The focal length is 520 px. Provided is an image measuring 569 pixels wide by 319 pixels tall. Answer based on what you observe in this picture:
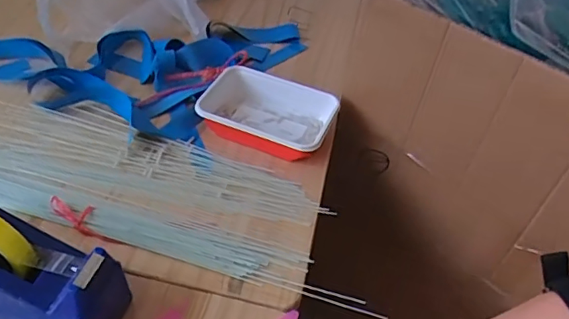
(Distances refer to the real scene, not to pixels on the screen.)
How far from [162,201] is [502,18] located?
1.376 feet

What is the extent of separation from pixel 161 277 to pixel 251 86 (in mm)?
305

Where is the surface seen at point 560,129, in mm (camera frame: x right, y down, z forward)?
(282, -31, 527)

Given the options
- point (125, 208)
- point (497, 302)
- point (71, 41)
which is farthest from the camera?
point (71, 41)

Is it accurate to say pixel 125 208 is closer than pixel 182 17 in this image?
Yes

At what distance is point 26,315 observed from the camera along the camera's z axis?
432 millimetres

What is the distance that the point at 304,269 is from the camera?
21.29 inches

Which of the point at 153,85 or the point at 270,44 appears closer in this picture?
the point at 153,85

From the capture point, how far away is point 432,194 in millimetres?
698

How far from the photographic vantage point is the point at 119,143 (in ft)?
2.10

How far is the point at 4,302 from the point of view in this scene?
43.0 centimetres

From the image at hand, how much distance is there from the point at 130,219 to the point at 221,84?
24.7cm

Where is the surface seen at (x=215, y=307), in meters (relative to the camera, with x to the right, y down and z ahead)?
(-0.068, 0.147, 0.512)

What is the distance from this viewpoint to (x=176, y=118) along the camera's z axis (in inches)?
27.03

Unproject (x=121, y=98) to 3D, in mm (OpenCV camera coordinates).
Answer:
(-214, -80, 675)

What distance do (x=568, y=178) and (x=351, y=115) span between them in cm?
27.7

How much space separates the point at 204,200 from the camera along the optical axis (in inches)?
23.38

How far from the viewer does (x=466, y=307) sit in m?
0.73

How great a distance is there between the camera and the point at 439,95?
0.60 m

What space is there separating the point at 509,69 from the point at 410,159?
193mm

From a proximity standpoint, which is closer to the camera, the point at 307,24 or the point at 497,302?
the point at 497,302

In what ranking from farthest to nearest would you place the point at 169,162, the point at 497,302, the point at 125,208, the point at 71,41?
the point at 71,41, the point at 497,302, the point at 169,162, the point at 125,208

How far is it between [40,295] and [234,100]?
37.7 cm
